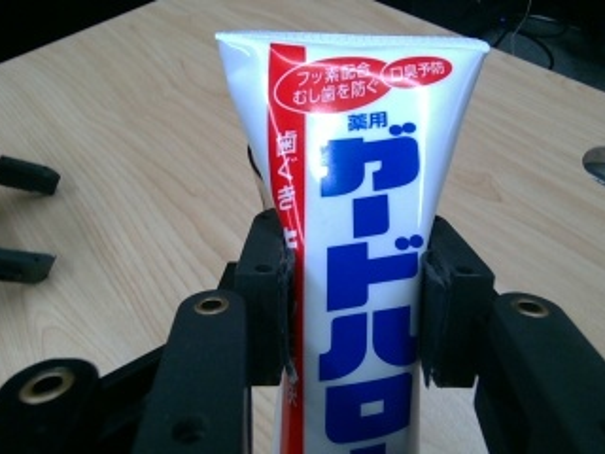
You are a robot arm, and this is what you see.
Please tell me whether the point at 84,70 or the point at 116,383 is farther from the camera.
point at 84,70

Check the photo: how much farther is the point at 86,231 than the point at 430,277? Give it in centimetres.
23

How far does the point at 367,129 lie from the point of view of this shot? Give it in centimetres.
8

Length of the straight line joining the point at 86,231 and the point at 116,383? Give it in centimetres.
28

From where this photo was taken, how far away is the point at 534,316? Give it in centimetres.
7

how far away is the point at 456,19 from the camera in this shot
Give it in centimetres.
153

